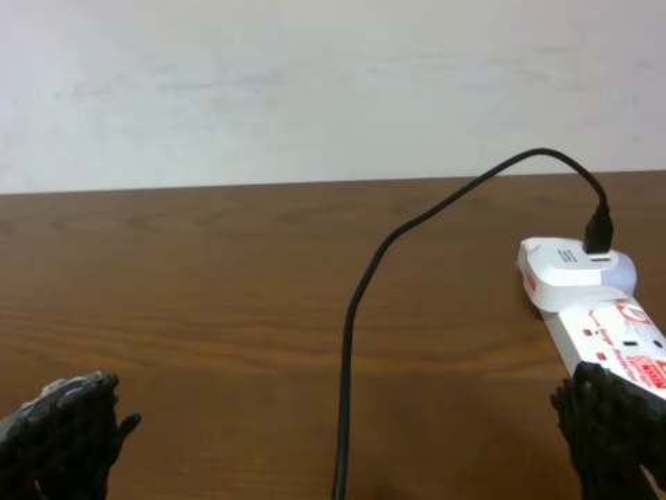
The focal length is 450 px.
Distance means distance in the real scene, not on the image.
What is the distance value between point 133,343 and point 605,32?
23.18 inches

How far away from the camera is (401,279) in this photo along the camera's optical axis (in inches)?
16.20

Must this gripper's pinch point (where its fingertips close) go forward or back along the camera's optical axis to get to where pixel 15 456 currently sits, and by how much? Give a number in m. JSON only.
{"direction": "back", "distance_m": 0.029}

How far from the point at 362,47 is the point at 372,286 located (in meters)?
0.304

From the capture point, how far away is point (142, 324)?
1.290 feet

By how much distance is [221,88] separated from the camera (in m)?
0.576

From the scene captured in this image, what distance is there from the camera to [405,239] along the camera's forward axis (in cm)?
47.1

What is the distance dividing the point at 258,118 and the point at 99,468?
0.555 metres

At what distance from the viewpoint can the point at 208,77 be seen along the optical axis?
0.569m

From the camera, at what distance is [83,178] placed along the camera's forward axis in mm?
659

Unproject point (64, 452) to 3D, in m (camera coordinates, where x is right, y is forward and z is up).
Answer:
(-0.044, 0.073, -0.033)

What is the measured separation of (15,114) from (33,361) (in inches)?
16.73

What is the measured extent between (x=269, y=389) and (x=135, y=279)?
0.221 m

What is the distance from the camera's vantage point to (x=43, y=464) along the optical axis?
0.227 ft

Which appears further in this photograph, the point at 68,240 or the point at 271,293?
the point at 68,240

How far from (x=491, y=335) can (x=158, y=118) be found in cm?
50.3

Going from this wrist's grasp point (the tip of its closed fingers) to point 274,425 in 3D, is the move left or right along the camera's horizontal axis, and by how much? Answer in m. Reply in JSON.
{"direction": "left", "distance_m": 0.037}

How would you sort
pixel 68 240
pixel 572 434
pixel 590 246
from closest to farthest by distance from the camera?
pixel 572 434, pixel 590 246, pixel 68 240

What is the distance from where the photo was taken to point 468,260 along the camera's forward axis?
1.402ft

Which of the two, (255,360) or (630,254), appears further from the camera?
(630,254)

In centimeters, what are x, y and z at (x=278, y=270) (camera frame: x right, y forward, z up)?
(-5.4, 44.6, -2.0)

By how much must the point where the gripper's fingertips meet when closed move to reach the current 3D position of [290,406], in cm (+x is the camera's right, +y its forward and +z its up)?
(-2.7, 20.7, -7.0)

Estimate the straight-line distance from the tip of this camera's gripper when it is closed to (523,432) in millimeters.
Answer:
221

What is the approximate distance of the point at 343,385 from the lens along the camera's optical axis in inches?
12.31

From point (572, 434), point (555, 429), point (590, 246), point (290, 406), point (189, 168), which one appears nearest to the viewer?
point (572, 434)

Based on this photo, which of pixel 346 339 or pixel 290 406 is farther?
pixel 346 339

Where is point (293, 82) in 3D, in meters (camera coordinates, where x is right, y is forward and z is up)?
(-0.050, 0.566, 0.211)
